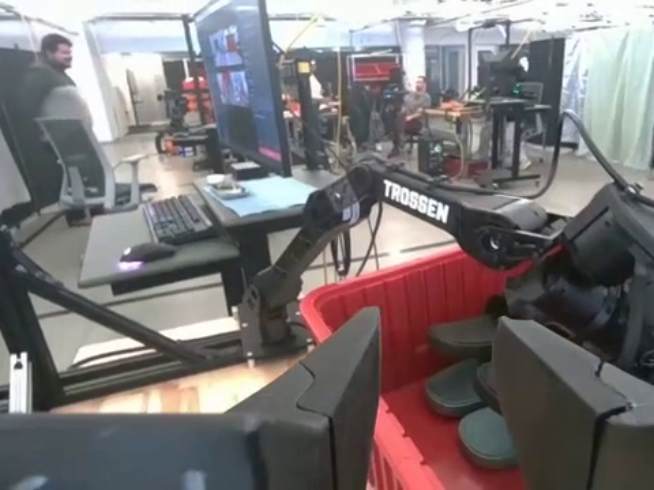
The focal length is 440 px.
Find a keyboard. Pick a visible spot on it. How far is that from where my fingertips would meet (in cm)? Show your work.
Where the fingertips would meet: pixel (436, 322), depth ≈ 10.9 cm
Keyboard: pixel (179, 223), depth ≈ 123.4 cm
Ahead = object depth - fingertip depth = 123.4 - 10.9 = 112.5 cm
Right of the fingertips ≈ -61.3 cm
Down from the fingertips ≈ -8.4 cm
Distance = √(ahead² + right² + down²) = √(112.5² + (-61.3)² + (-8.4)²) = 128.4 cm
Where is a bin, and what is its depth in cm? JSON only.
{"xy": [429, 291], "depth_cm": 66.6}
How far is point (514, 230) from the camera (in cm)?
39.9
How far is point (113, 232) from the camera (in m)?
1.27
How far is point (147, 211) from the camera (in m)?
1.38
